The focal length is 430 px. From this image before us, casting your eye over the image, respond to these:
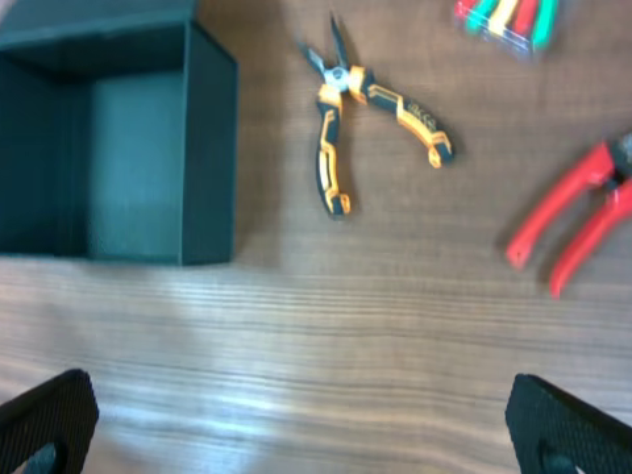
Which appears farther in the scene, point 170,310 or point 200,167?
point 170,310

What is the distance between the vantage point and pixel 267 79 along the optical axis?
0.369 meters

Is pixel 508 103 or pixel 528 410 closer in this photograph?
pixel 528 410

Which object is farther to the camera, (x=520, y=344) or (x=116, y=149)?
(x=116, y=149)

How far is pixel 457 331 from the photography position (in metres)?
0.327

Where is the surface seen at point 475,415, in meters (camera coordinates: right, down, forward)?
(0.120, 0.134, 0.323)

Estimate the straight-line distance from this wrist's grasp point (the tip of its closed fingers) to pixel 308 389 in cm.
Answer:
27.7

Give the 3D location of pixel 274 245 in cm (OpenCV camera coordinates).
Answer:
(-3.6, 0.7, 36.5)

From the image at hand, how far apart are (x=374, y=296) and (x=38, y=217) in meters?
0.320

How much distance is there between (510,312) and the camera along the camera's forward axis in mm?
318

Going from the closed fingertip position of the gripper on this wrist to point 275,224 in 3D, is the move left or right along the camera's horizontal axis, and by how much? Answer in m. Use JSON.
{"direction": "left", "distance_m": 0.031}

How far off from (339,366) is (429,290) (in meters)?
0.096

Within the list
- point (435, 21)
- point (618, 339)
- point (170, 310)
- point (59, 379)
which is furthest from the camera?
point (170, 310)

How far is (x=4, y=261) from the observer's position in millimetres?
443

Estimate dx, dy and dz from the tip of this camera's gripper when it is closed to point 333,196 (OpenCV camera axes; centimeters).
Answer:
(1.7, -6.6, 23.7)

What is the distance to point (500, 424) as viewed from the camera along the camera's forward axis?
0.318 metres

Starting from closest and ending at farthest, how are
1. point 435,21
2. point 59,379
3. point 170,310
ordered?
point 59,379 → point 435,21 → point 170,310

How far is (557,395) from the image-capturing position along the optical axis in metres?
0.081

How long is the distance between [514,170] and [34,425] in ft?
1.065

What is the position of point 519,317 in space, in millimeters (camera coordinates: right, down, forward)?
(149, 59, 316)

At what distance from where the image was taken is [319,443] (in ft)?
1.160

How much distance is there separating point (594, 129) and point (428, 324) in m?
0.183

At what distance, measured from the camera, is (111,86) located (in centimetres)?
40.7

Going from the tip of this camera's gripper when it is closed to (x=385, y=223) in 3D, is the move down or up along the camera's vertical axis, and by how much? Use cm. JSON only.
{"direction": "up", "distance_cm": 4.6}

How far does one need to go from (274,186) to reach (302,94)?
0.267 feet

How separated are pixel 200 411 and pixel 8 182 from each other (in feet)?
0.870

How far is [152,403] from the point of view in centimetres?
39.5
